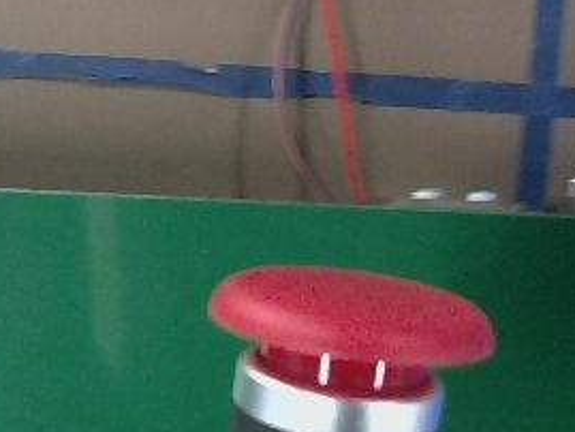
(1) distance camera the red button at (x=351, y=319)
(Unit: mm) Answer in a sentence.
Solution: The z-distance from the camera to the red button at (x=351, y=319) is 141 mm.
(2) I need the actual distance from the spot at pixel (x=377, y=309) to the spot at pixel (x=315, y=165), not the on-screen one. (Unit: mm) Answer in a sentence.
Solution: The spot at pixel (x=377, y=309) and the spot at pixel (x=315, y=165) are 191 mm apart.
